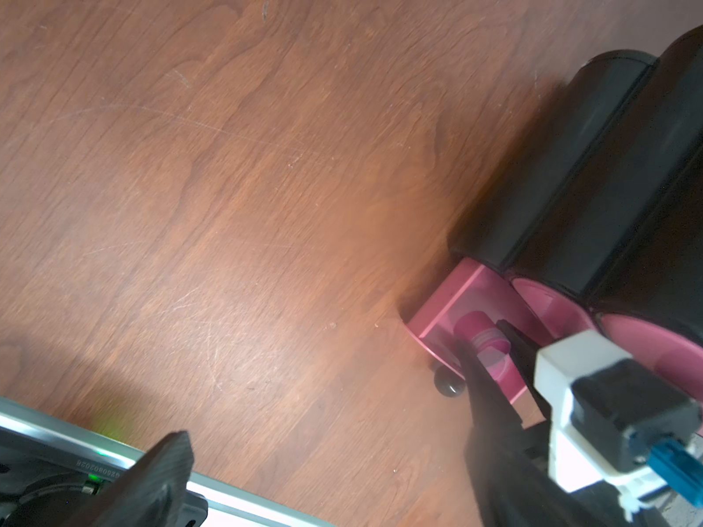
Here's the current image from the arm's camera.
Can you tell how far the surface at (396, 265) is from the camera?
It's about 27.2 cm away.
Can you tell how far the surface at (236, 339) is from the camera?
It's about 22.7 cm away.
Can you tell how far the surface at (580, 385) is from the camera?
It's about 15.5 cm away.
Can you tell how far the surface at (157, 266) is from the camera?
It's about 19.0 cm away.
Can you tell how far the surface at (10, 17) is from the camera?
It's about 13.6 cm away.
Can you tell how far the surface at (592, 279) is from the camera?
It's about 18.6 cm away.
